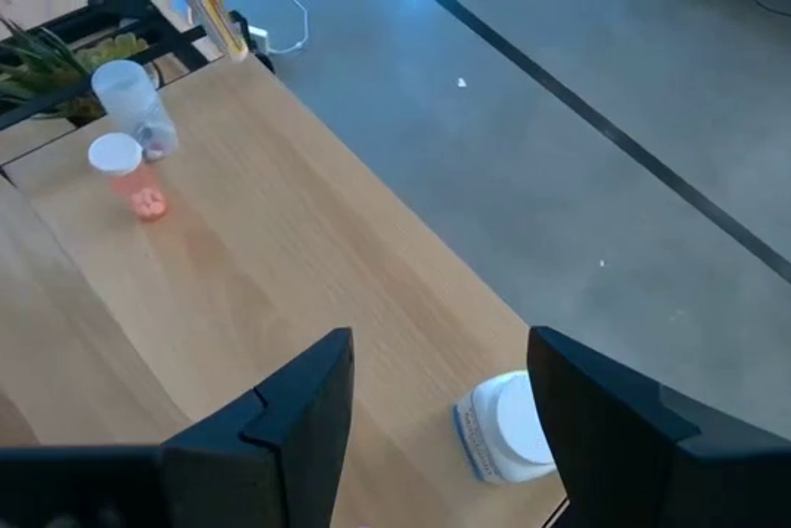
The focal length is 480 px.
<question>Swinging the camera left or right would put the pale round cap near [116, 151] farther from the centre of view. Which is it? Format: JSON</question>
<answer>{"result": "right"}</answer>
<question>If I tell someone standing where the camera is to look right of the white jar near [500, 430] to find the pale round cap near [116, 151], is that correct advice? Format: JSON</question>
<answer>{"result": "no"}</answer>
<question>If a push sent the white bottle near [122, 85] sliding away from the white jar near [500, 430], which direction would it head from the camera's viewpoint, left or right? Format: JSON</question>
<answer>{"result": "left"}</answer>
